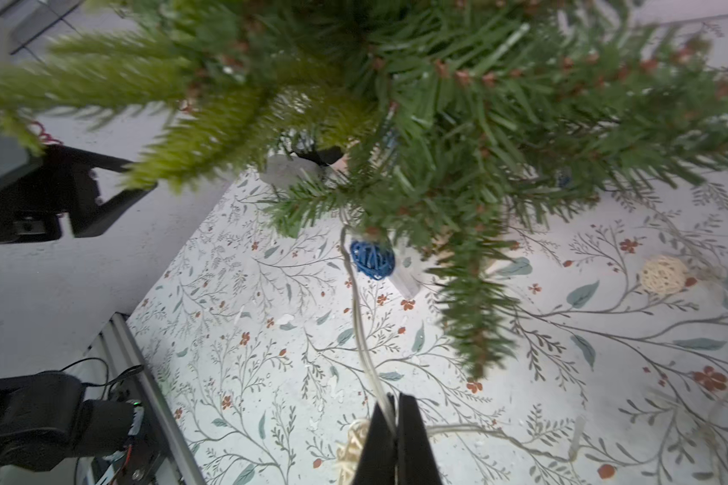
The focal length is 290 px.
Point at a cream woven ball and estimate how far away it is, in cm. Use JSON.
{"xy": [663, 278], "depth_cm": 22.2}
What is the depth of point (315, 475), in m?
0.285
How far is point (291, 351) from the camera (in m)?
0.370
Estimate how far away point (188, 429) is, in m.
0.385
